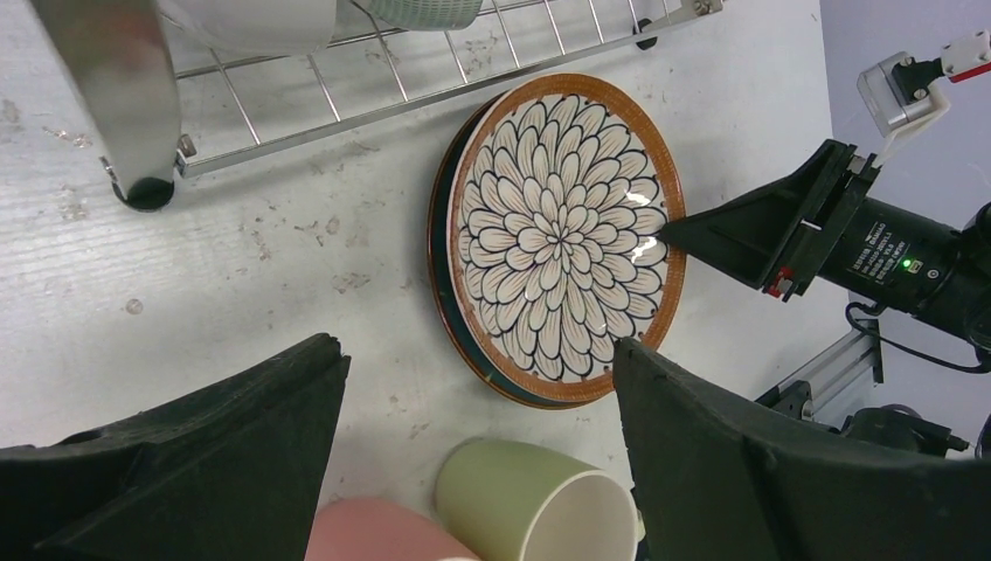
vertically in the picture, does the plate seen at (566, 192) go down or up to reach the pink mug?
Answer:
down
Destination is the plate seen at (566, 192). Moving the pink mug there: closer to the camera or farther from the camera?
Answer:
farther
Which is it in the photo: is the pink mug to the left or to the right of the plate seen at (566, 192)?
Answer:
left
